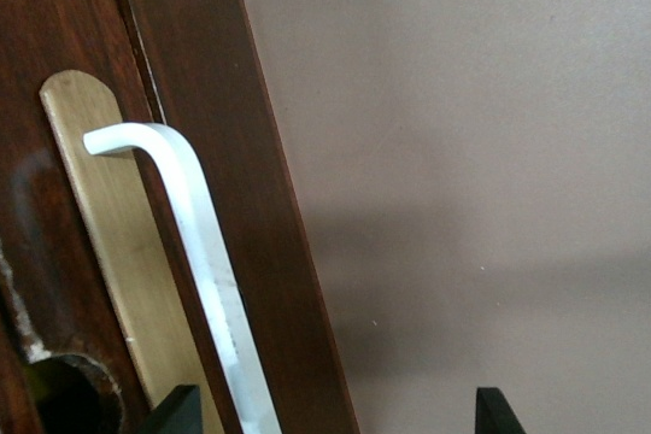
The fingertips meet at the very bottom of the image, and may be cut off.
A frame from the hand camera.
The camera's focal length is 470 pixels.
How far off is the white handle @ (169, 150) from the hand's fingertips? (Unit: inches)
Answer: Roughly 4.1 in.
